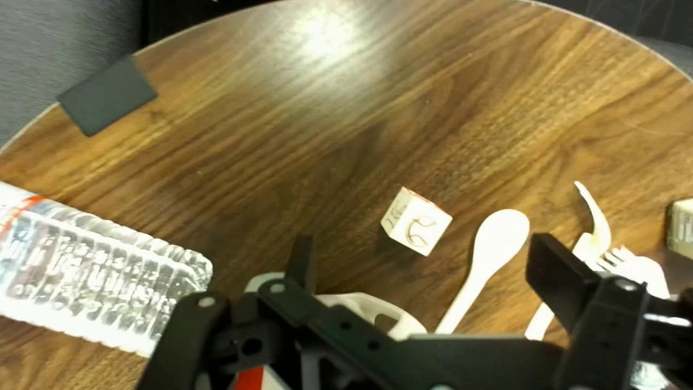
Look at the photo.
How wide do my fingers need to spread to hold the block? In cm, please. Around 4.0 cm
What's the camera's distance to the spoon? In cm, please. Around 29.6 cm
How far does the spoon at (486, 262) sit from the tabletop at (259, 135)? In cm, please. Around 18.7 cm
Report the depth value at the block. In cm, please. Around 25.3 cm
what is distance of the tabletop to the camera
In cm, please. Around 25.2 cm
